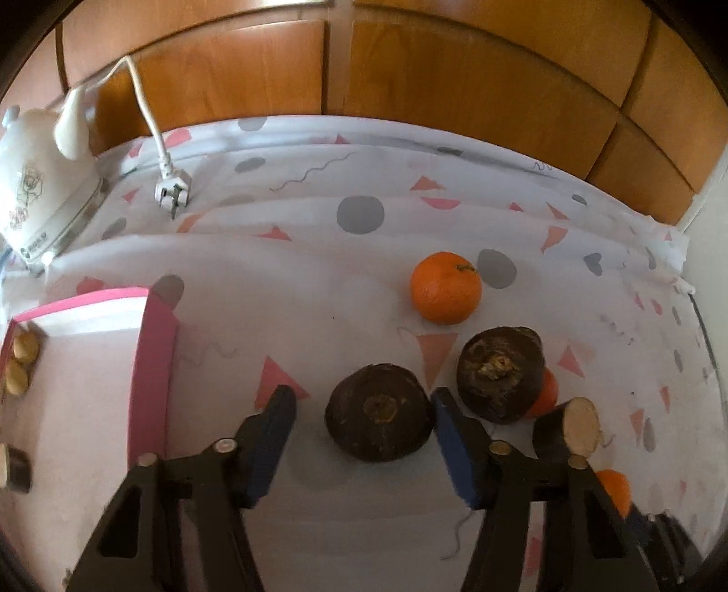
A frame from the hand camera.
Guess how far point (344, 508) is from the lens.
~97 millimeters.
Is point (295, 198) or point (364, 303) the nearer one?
Point (364, 303).
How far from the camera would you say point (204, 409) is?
~110 millimeters.
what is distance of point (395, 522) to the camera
~96 millimeters.
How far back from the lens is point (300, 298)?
~148 millimeters.
